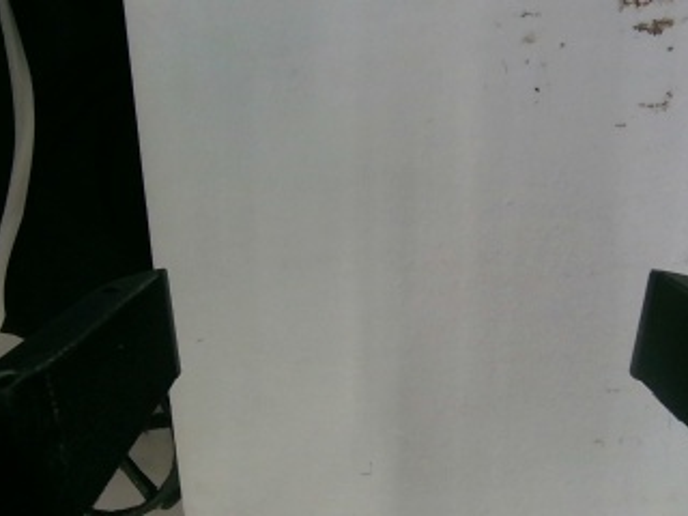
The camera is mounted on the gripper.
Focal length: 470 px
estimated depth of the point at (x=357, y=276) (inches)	8.9
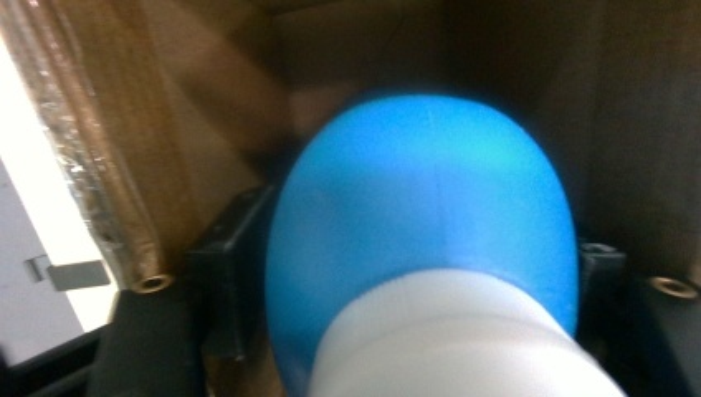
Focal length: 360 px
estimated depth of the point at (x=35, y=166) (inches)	9.5
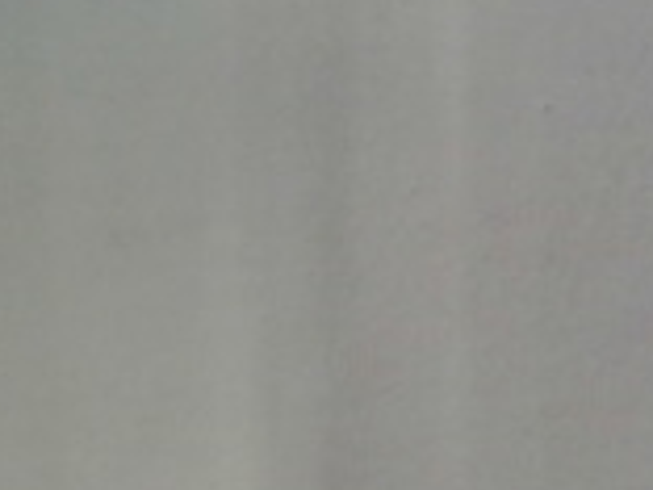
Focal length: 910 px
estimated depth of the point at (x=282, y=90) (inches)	8.7
